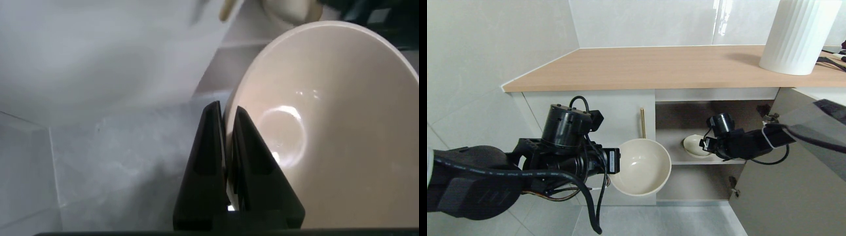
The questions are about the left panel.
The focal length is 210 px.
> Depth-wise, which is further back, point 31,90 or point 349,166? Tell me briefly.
Farther: point 31,90
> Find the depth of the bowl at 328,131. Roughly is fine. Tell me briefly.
Maybe 175 millimeters.
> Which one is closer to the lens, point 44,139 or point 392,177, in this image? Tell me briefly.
Point 392,177 is closer to the camera.
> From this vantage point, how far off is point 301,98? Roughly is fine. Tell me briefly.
I'd say 171 millimeters.
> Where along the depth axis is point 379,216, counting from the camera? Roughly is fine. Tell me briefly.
That's 142 millimeters.
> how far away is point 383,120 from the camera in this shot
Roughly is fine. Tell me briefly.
Roughly 156 millimeters.
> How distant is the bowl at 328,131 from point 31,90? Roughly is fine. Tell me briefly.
I get 420 millimeters.
